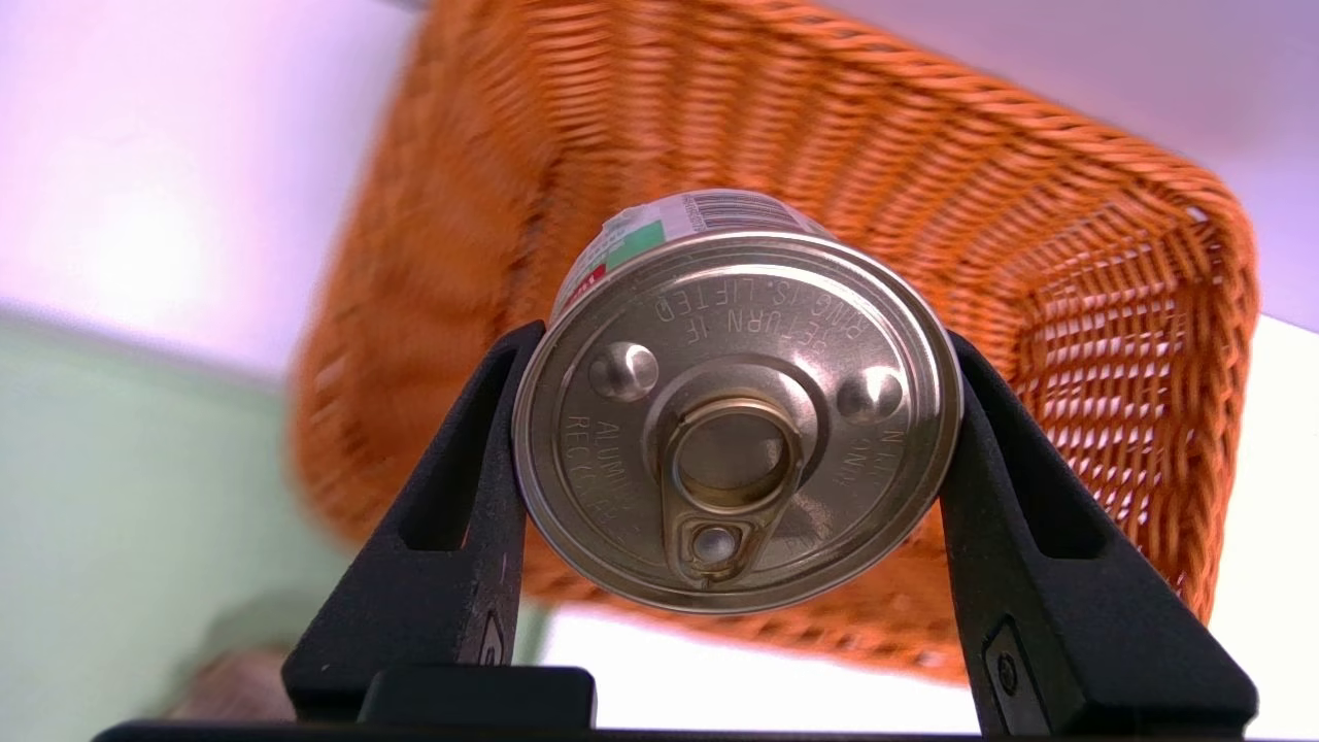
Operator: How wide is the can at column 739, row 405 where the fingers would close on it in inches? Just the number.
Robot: 2.6
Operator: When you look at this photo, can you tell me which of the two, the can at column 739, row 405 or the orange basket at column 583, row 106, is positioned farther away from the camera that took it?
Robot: orange basket
